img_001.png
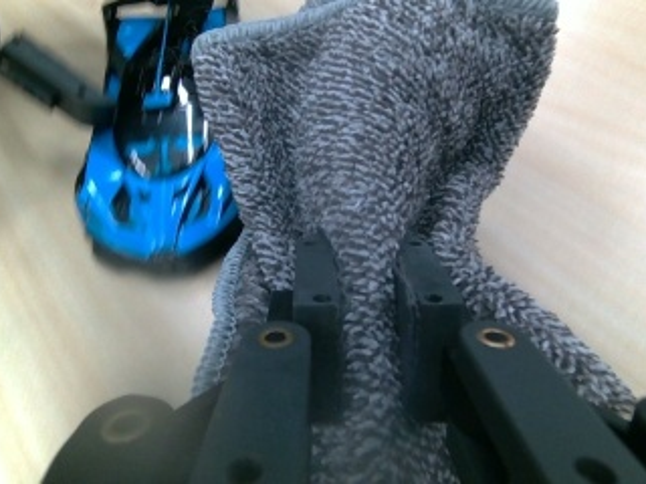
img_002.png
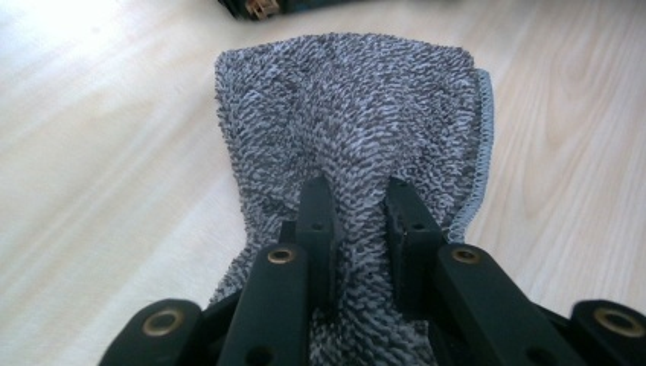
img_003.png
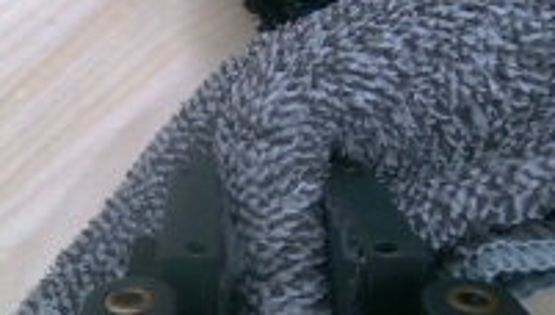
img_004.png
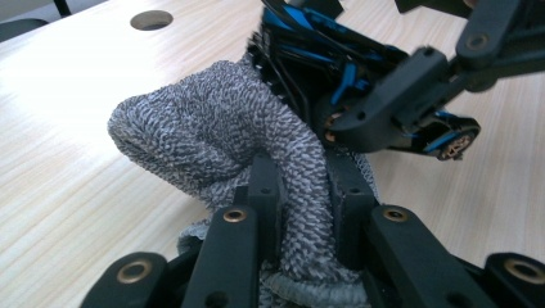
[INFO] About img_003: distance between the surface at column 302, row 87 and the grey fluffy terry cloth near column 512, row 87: 2.9 centimeters
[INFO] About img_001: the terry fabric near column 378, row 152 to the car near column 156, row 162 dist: 11.8 centimeters
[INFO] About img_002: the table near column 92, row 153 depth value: 13.6 centimeters
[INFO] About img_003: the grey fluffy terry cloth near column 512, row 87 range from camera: 8.8 centimeters
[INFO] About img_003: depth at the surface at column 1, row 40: 15.2 centimeters
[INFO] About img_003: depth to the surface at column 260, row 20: 16.2 centimeters
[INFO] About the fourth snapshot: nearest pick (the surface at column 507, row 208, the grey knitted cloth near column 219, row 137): the grey knitted cloth near column 219, row 137
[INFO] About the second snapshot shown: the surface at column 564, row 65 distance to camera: 19.0 centimeters
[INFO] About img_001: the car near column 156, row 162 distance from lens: 17.3 centimeters
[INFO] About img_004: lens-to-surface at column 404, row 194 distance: 20.0 centimeters
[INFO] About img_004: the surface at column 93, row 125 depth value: 22.9 centimeters
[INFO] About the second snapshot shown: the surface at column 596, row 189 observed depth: 15.7 centimeters
